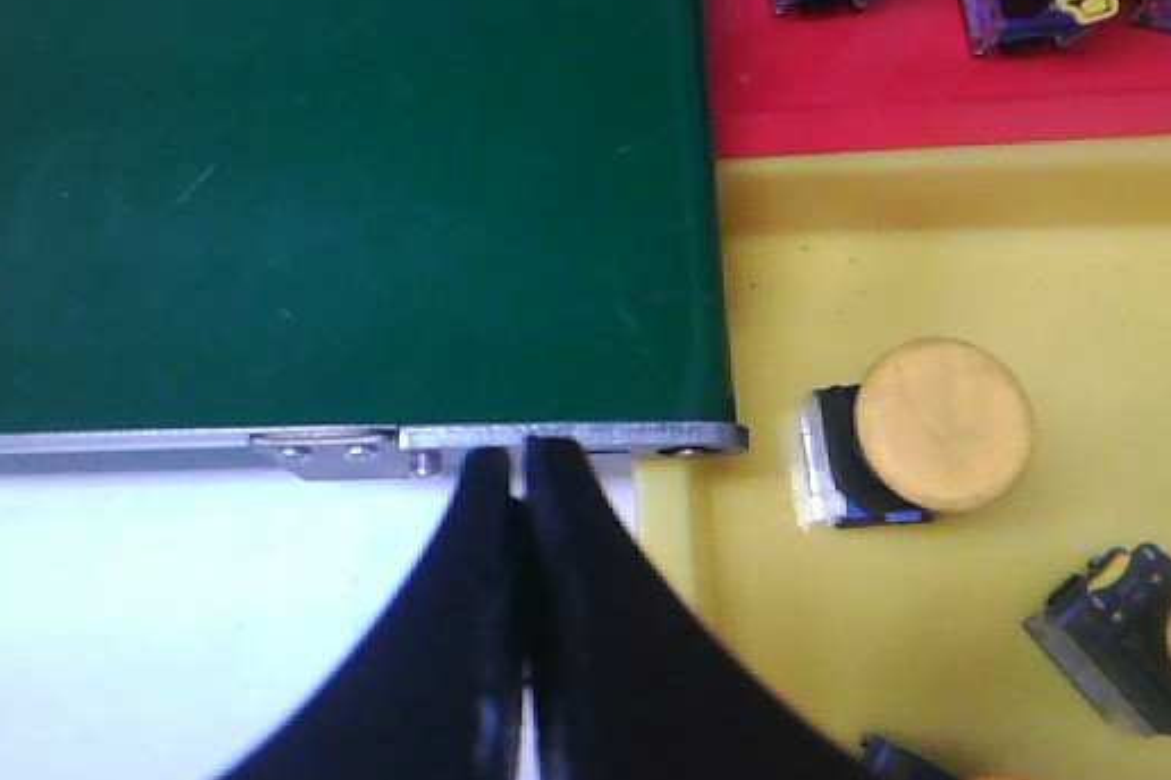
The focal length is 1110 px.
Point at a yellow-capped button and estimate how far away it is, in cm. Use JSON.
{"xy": [942, 411], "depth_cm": 24.5}
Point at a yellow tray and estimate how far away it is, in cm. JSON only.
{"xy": [1090, 259], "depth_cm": 33.5}
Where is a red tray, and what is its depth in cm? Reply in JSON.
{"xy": [881, 78], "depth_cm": 35.3}
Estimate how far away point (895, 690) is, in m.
0.297
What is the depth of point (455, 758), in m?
0.064
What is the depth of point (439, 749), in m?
0.065
